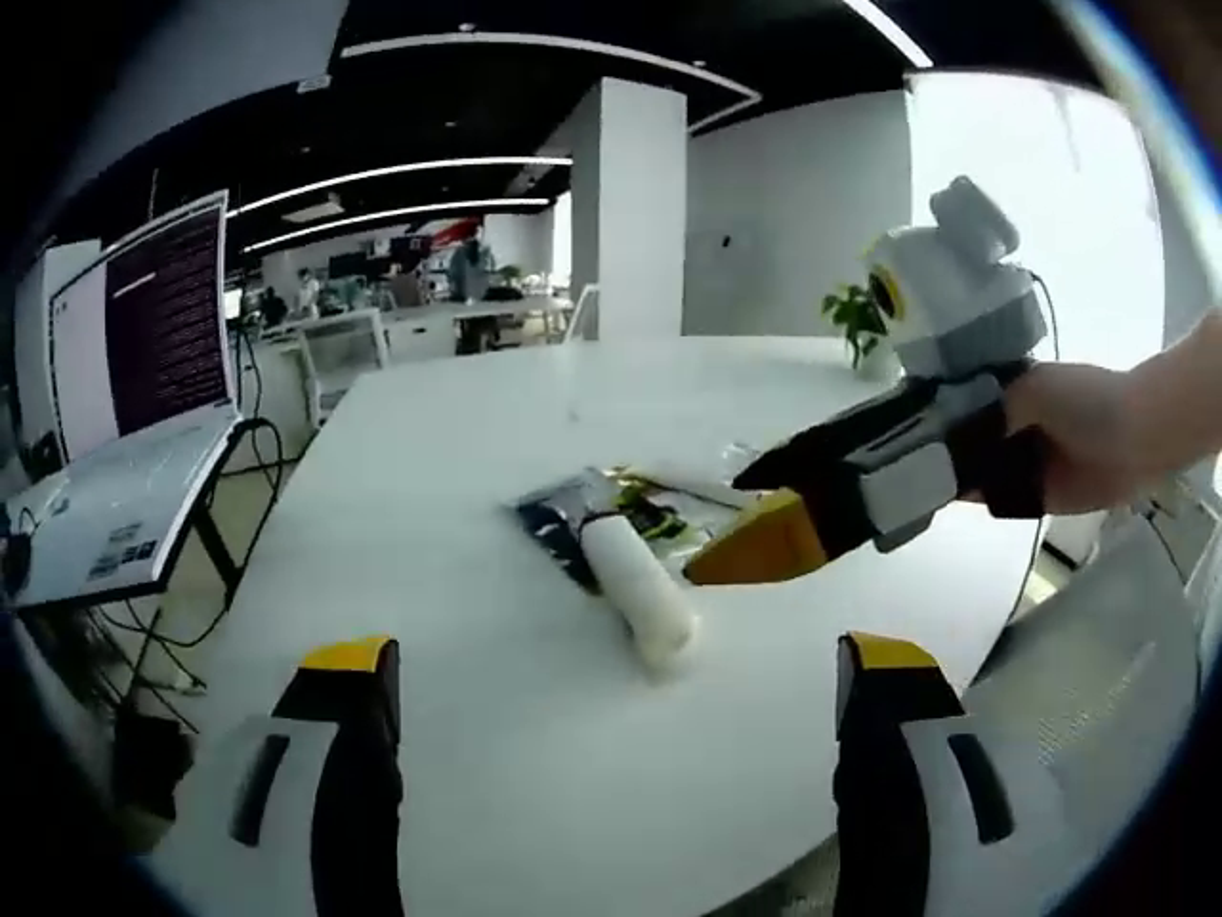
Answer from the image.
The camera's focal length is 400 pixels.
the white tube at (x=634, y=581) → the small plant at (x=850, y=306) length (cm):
105.9
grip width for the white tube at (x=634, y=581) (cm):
4.2
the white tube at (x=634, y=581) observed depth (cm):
25.9
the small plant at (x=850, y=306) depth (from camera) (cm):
94.0
